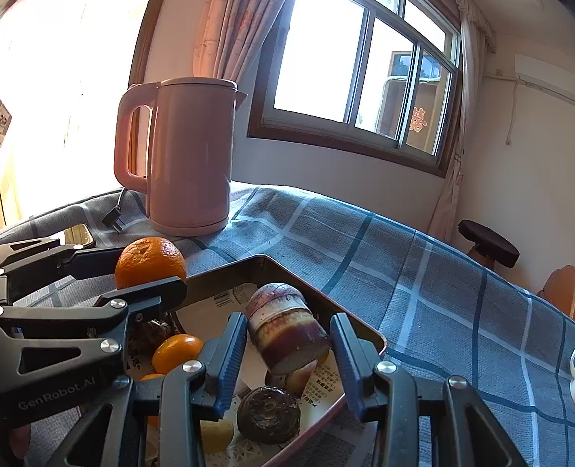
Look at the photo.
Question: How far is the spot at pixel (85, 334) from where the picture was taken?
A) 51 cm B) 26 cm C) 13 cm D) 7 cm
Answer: D) 7 cm

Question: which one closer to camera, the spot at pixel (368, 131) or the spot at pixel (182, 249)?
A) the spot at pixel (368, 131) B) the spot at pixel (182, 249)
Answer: B) the spot at pixel (182, 249)

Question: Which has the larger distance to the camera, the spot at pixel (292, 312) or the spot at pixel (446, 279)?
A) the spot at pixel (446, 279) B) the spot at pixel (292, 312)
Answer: A) the spot at pixel (446, 279)

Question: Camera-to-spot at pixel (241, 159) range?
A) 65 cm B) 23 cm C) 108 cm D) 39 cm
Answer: C) 108 cm

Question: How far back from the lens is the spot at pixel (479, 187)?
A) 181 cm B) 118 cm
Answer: A) 181 cm

